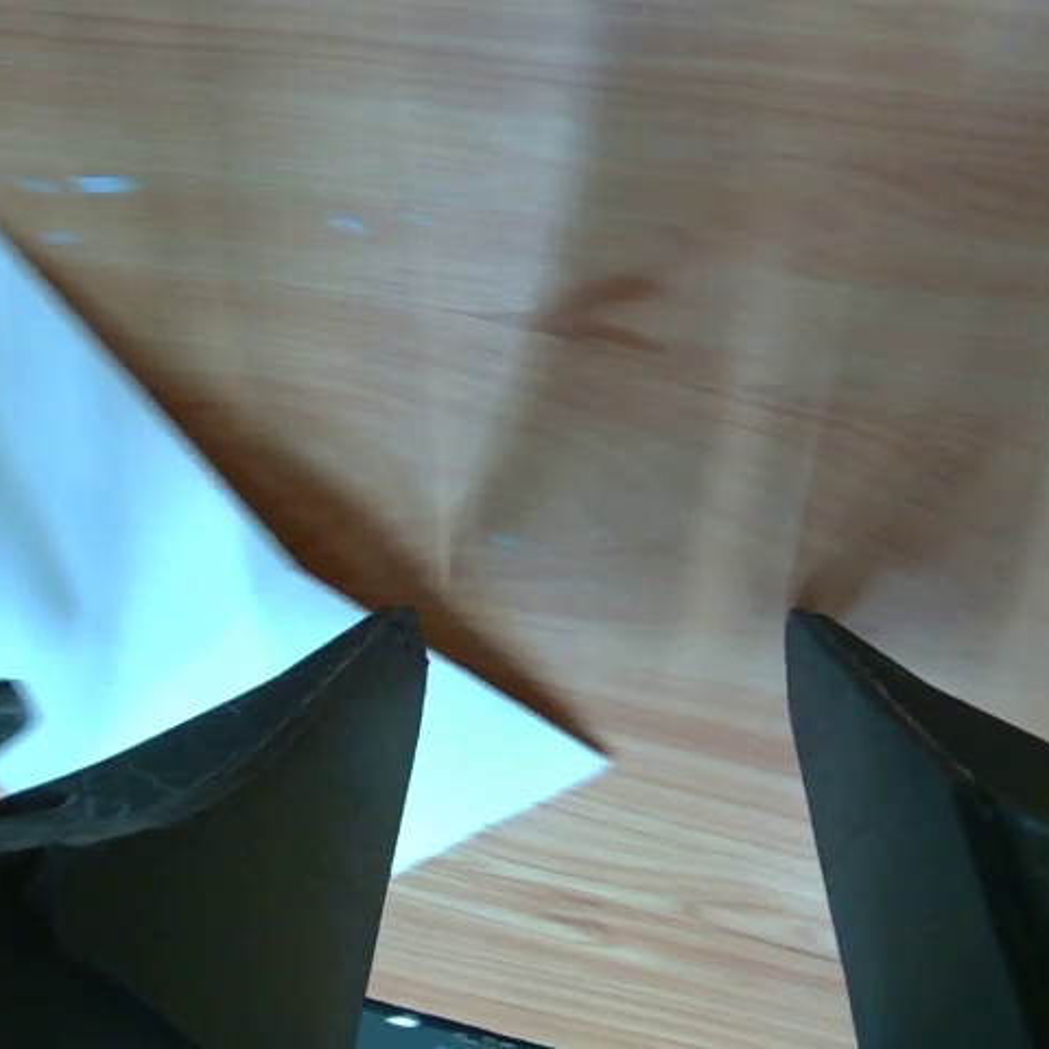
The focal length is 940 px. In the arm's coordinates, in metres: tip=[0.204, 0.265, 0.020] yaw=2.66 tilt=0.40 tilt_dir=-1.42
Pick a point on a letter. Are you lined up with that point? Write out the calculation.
Letter: pixel (3, 512)
Where the gripper would land: (593, 597)
Offset right in the picture ≈ -0.113 m
Offset up in the picture ≈ 0.004 m
Picture right, in the arm's axes = (cos(yaw), sin(yaw)) = (cos(2.66), sin(2.66)) = (-0.886, 0.463)
Picture up, in the arm's axes = (-sin(yaw), cos(yaw)) = (-0.463, -0.886)
Move = offset right × picture right + offset up × picture up = -0.113 × (-0.886, 0.463) + 0.004 × (-0.463, -0.886) = (0.098, -0.056) m
Goal = tip + move = (0.204, 0.265) + (0.098, -0.056) = (0.302, 0.209) m
Length of the move = √(0.098² + (-0.056)²) = 0.113 m
Lined up (within 0.02 m)? 0.113 ≥ 0.02, so no
